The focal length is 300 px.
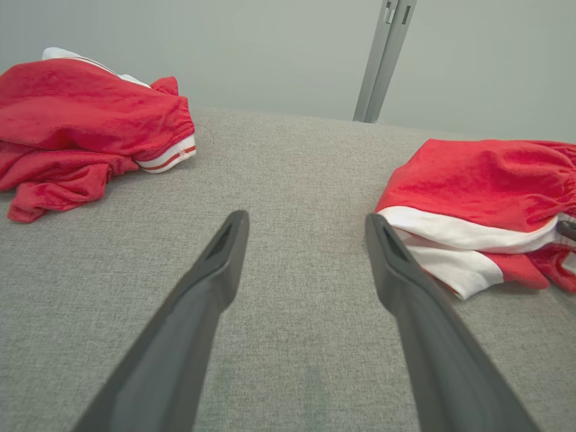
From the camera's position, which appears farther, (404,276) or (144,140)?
(144,140)

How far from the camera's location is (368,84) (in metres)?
0.650

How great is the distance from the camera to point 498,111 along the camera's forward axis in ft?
2.339

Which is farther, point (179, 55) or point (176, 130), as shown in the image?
point (179, 55)

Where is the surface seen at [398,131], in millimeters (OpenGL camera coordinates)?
(157, 121, -407)

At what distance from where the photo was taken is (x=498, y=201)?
20.6cm

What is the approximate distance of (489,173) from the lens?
21.0 cm

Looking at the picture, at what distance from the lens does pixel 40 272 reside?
0.578ft

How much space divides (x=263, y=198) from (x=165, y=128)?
9.7 cm

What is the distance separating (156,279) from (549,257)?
27.1 centimetres

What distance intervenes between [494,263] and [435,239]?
0.040 meters

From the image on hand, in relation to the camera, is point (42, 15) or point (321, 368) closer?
point (321, 368)

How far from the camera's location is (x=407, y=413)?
0.148 meters

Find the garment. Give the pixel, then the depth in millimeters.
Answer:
[483, 179], 211 millimeters

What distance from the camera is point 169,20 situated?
0.536 m

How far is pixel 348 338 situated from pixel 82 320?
147 millimetres

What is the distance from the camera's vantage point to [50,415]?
0.131 meters

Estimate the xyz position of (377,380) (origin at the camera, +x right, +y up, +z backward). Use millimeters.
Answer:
(48, -88, -157)
